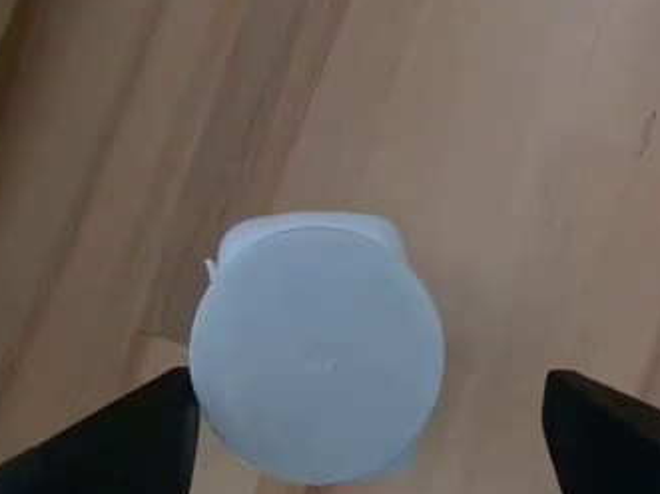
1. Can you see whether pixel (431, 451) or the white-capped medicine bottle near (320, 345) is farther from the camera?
Pixel (431, 451).
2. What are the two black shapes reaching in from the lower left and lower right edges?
The gripper's fingers
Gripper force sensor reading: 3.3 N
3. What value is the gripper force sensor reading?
The gripper force sensor reads 3.3 N.
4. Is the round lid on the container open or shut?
The lid is shut.
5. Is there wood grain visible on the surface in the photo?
Yes, wood grain is visible on the surface.
